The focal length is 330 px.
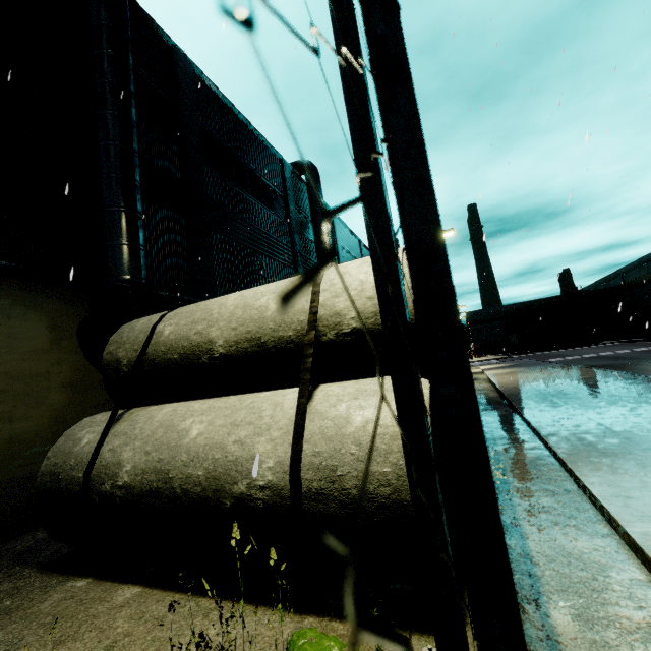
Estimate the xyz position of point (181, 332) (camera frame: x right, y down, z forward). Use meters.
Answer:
(-2.32, 0.11, 5.24)

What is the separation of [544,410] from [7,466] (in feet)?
41.2

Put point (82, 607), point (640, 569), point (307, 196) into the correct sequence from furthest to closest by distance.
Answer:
point (307, 196)
point (82, 607)
point (640, 569)

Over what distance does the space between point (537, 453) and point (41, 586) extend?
26.5 ft

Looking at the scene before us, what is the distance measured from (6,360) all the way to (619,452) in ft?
36.6

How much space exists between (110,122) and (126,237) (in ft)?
9.53

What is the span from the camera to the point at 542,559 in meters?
3.25

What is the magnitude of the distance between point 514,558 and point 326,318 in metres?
3.25

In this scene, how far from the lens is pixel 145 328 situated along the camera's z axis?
575cm

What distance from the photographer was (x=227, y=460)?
351 centimetres

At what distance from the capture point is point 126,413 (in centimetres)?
506

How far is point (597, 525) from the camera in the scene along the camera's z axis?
375 cm

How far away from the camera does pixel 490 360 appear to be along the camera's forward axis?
52094mm

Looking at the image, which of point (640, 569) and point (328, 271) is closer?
point (640, 569)

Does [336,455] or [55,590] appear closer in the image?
[336,455]

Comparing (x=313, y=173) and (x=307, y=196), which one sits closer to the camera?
(x=313, y=173)

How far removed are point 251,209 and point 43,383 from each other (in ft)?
37.7

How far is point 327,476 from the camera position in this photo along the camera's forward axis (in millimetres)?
2990

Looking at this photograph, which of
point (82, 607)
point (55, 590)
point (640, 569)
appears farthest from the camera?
point (55, 590)

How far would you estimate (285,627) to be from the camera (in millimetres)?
2852

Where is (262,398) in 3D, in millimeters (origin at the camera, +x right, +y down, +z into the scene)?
(-786, 914, 4090)

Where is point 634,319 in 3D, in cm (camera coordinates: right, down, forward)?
(4659, -84, 4912)

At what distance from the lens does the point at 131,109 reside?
8273 millimetres
